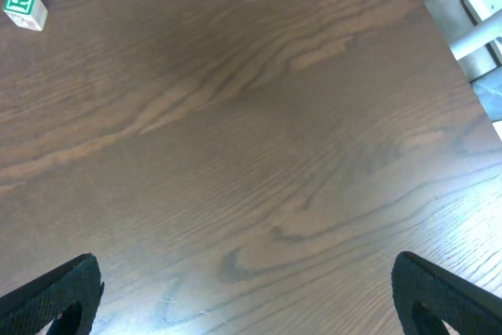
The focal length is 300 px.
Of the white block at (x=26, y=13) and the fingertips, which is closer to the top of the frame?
the white block at (x=26, y=13)

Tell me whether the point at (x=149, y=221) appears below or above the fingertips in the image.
above

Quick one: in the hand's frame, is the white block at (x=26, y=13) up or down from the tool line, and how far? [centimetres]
up: 8.8

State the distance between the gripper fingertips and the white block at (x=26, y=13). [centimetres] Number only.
41.2

